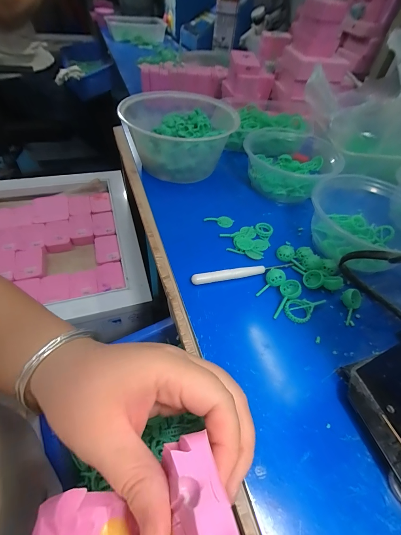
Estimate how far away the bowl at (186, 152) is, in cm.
39.4
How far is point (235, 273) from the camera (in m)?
0.277
